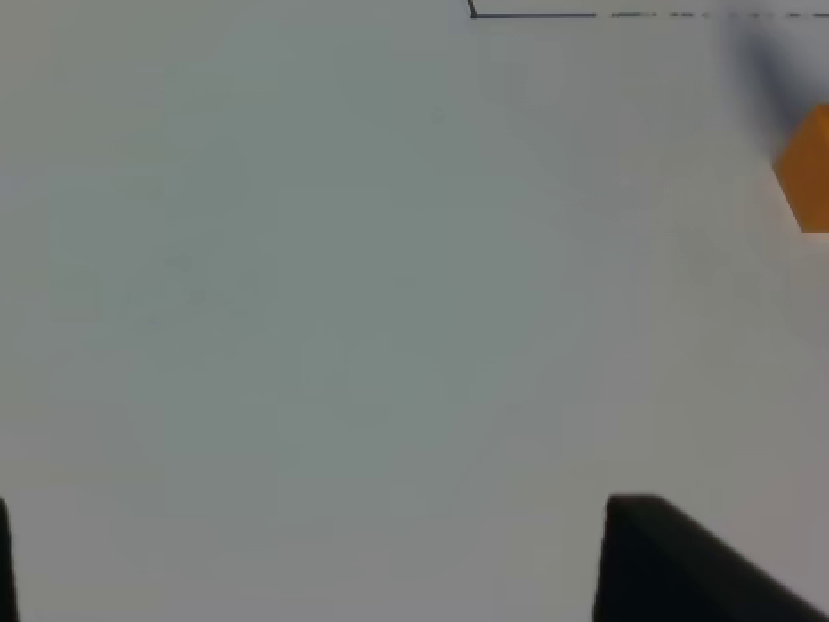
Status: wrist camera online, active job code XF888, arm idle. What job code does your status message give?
The active job code is XF888.
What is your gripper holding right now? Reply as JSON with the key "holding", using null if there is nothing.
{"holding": null}
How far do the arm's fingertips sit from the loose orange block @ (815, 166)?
12.7 inches
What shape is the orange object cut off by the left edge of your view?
The orange object is cut off by the right edge of the view, not the left, and the part in view has straight, angular sides.
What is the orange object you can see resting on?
On a plain grey surface
